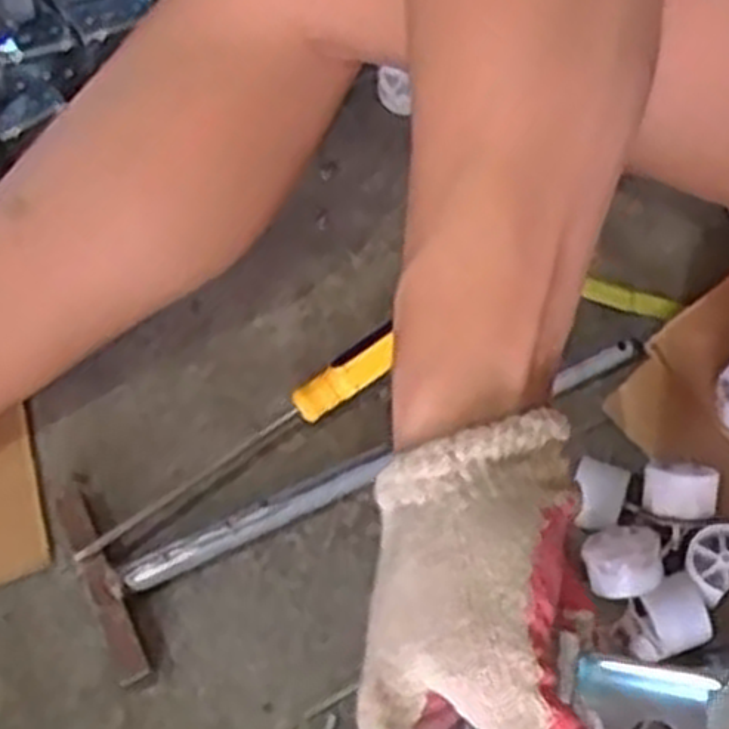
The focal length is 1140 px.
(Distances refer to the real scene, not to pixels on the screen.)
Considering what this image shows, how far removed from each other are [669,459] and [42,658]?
0.323 meters

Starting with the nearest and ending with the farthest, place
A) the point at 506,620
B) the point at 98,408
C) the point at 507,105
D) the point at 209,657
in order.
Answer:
the point at 506,620 < the point at 507,105 < the point at 209,657 < the point at 98,408

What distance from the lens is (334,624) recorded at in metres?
0.553

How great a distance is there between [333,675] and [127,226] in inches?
9.44

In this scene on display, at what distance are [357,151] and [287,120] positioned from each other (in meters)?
0.107

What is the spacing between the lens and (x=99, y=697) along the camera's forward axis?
0.544 meters

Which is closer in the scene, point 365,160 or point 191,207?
point 191,207

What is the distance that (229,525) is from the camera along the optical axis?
0.566 metres

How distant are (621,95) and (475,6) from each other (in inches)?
2.23

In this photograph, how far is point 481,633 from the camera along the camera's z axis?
1.006ft

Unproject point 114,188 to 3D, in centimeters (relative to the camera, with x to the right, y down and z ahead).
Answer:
(-12.1, -8.6, 56.3)

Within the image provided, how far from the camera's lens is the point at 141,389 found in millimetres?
631

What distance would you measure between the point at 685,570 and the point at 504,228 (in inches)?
9.35

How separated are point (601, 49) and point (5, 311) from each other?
0.336 metres

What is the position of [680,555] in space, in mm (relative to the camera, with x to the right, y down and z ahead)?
(151, 91, 535)

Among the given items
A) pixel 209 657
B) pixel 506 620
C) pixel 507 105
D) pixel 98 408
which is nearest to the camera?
pixel 506 620

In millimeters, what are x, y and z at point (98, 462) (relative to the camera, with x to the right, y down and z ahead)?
(-140, 52, 612)

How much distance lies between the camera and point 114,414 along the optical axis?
0.626m

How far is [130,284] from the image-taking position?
1.911 ft

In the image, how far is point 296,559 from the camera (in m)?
0.569

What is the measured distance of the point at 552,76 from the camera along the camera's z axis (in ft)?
1.164

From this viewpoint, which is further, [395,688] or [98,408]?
[98,408]

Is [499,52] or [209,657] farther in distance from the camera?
[209,657]
